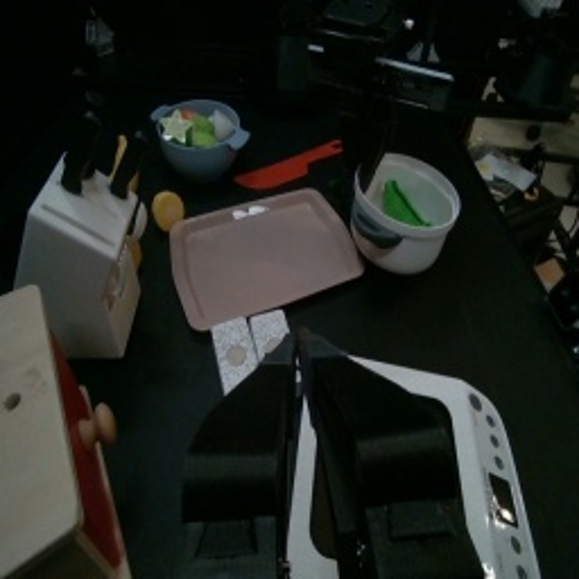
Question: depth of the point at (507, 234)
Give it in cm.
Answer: Approximately 49.8 cm.

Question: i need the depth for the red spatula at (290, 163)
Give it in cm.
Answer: Looks like 56.9 cm.

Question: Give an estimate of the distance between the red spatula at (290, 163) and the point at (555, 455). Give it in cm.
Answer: Roughly 43.7 cm.

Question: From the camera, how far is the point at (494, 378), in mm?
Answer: The depth is 362 mm.

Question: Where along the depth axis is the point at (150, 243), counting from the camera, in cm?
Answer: Its depth is about 43.6 cm.

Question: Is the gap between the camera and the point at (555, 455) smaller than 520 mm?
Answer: yes

